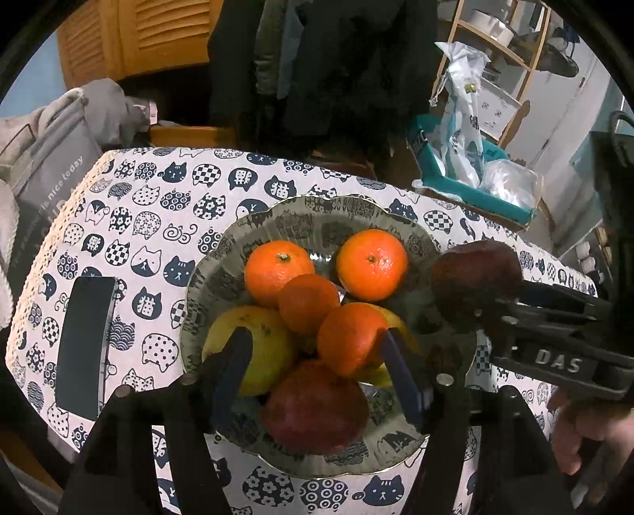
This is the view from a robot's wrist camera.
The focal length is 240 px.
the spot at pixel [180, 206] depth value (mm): 257
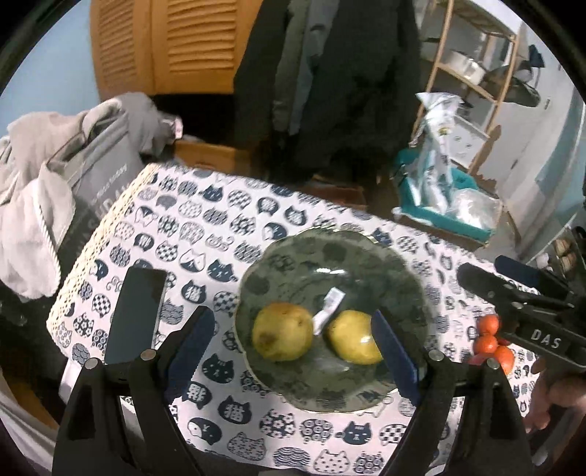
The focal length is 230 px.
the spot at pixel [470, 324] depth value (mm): 300
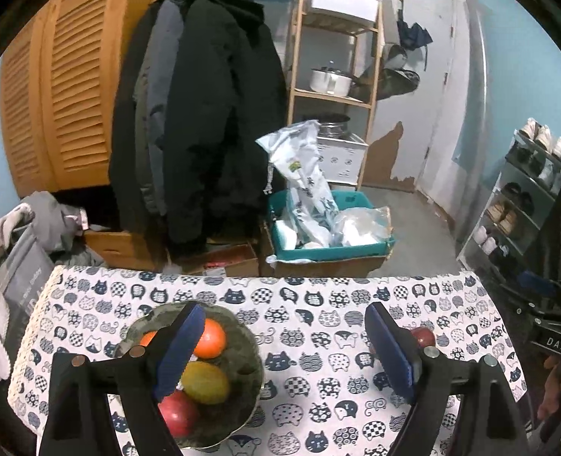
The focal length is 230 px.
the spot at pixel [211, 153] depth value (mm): 525
